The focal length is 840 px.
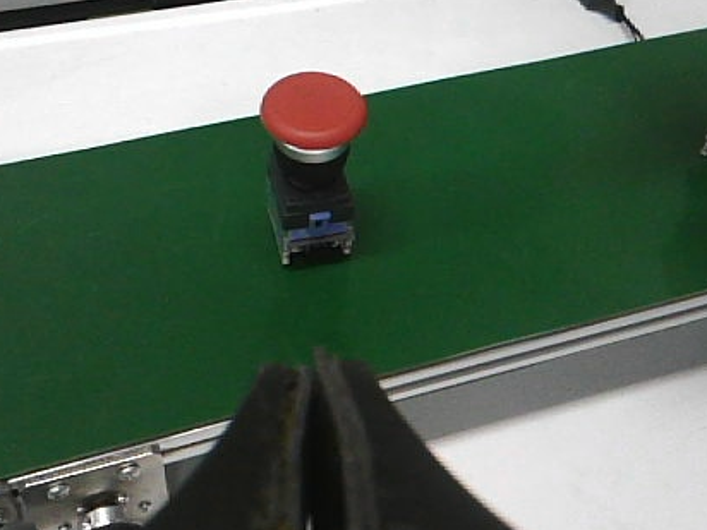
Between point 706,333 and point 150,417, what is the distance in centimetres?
23.9

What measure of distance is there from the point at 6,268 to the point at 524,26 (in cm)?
37.2

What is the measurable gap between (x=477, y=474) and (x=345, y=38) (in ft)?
0.97

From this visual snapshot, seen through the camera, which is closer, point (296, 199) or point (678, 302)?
point (296, 199)

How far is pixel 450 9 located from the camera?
1.847ft

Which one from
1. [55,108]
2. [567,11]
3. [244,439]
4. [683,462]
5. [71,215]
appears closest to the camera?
[244,439]

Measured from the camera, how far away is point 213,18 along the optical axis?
1.775 feet

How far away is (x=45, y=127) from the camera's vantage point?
1.556ft

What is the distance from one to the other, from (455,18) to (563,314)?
0.29m

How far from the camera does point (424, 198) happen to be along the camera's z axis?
37.0 centimetres

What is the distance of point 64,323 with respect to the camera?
322mm

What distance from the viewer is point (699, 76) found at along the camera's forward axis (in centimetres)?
42.8

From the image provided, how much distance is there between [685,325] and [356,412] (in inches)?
11.52

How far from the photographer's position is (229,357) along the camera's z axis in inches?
12.51

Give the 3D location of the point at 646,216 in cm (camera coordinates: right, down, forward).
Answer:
(12.5, -2.1, 37.0)

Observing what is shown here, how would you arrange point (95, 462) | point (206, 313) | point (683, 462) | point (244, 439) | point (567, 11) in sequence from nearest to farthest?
point (244, 439) < point (95, 462) < point (206, 313) < point (683, 462) < point (567, 11)

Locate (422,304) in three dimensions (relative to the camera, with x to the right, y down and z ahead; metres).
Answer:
(0.027, 0.016, 0.337)

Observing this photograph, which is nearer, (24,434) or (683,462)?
(24,434)

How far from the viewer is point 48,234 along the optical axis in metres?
0.35

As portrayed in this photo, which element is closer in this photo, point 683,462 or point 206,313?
point 206,313

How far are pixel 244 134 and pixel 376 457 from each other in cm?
31.1

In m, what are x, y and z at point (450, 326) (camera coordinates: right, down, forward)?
(0.038, 0.024, 0.331)

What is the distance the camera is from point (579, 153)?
39.1cm
